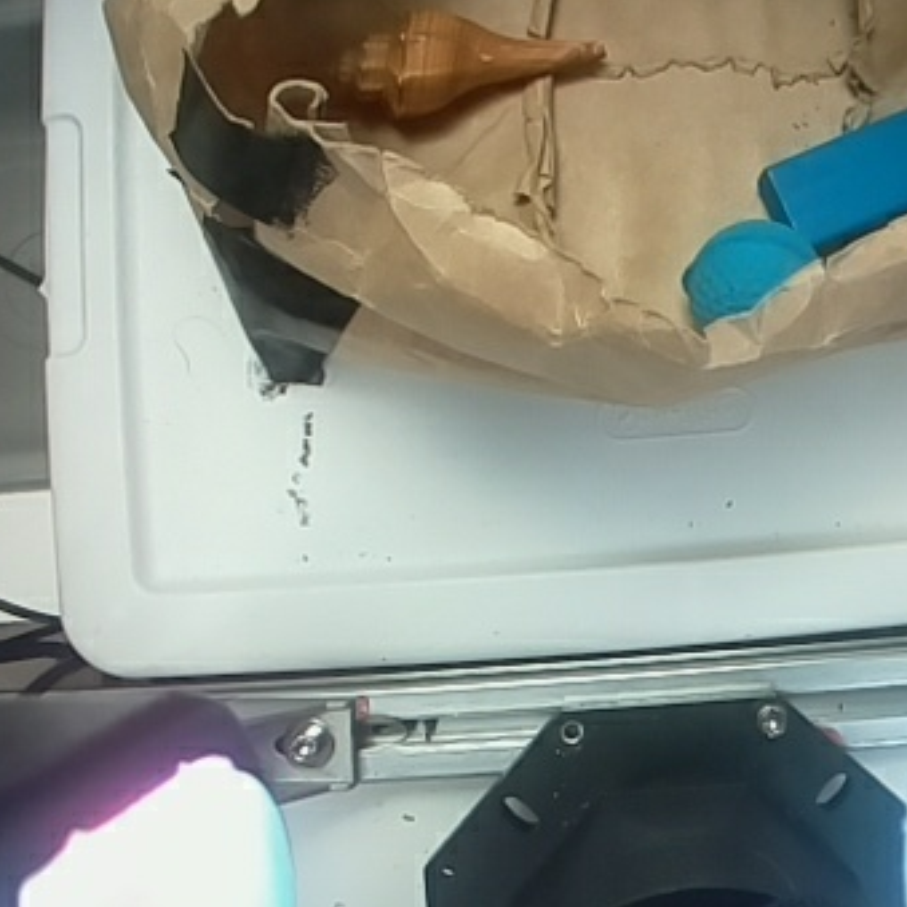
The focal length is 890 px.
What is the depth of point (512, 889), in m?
0.258
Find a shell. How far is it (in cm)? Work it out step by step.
Position in the image: (450, 60)
Opposite edges: (449, 13), (474, 95)
Span in pixels = sqrt((474 - 449)^2 + (95 - 13)^2) = 86 px
True span: about 2.5 cm
Depth = focal length * true span / span in pixels = 890 * 2.5 / 86 = 25.9 cm
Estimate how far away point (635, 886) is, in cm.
20.2
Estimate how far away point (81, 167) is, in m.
0.293
